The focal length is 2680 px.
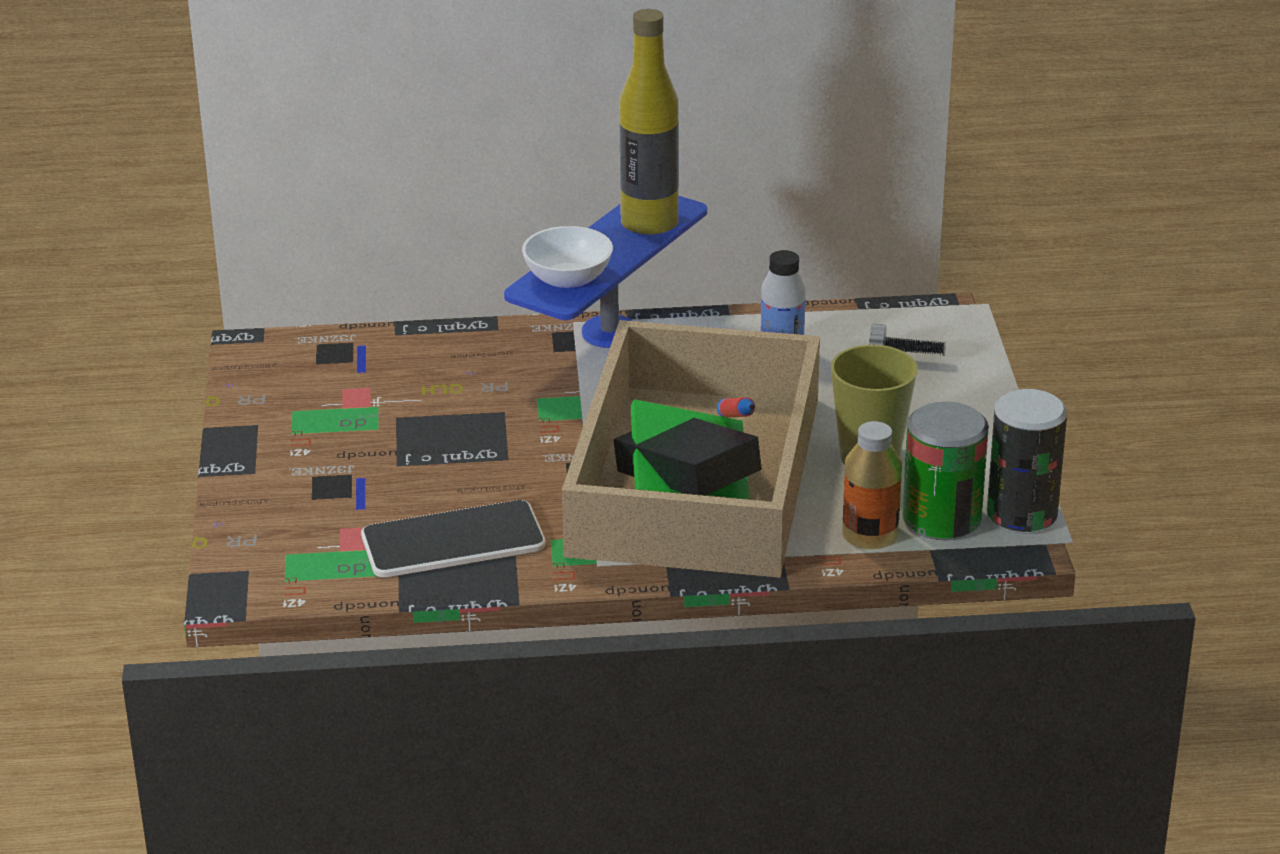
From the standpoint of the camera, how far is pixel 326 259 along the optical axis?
302.3 cm

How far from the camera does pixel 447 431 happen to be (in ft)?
8.647

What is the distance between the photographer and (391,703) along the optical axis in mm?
2054

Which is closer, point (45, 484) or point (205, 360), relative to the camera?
point (45, 484)

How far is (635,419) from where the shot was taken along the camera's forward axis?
8.272 feet

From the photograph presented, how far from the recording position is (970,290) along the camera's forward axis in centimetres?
412.5

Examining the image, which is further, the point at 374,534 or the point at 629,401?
the point at 629,401

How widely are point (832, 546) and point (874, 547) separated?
0.039 metres

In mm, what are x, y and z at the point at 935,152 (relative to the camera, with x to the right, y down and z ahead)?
(332, -308, 3014)

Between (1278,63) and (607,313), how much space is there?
7.863ft

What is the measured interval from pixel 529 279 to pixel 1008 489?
0.539 m

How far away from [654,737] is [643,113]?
80.4 cm

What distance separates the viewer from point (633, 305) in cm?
309.0

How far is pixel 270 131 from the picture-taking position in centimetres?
293.1

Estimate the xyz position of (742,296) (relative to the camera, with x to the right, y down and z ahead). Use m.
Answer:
(0.118, -0.151, 3.096)

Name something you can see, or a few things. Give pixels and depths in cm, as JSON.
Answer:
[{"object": "phone", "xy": [452, 538], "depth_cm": 247.1}]

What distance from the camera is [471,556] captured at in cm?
244.8

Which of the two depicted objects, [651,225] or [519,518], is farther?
[651,225]
